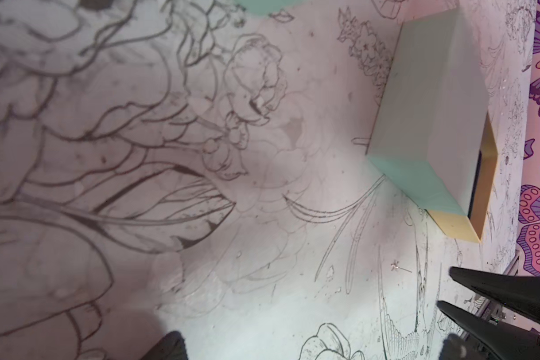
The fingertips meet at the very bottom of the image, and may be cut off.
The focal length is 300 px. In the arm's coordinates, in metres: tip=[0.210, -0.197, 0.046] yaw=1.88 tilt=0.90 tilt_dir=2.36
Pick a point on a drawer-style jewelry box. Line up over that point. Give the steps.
Drawer-style jewelry box: at (428, 113)
Spot straight below the gripper: (241, 307)
Error right in the picture ≈ 0.098 m
Error up in the picture ≈ 0.078 m
Picture right, in the arm's axes = (cos(yaw), sin(yaw)) = (cos(1.88), sin(1.88)) = (-0.304, 0.953)
Picture up, in the arm's axes = (-sin(yaw), cos(yaw)) = (-0.953, -0.304)
Move = error right * picture right + error up * picture up = 0.098 * (-0.304, 0.953) + 0.078 * (-0.953, -0.304) = (-0.104, 0.070) m
Goal = tip + move = (0.210, -0.197) + (-0.104, 0.070) = (0.106, -0.127) m
Distance to move = sqrt((-0.104)^2 + 0.070^2) = 0.125 m
Lined up already (within 0.02 m)? 0.125 >= 0.02, so no
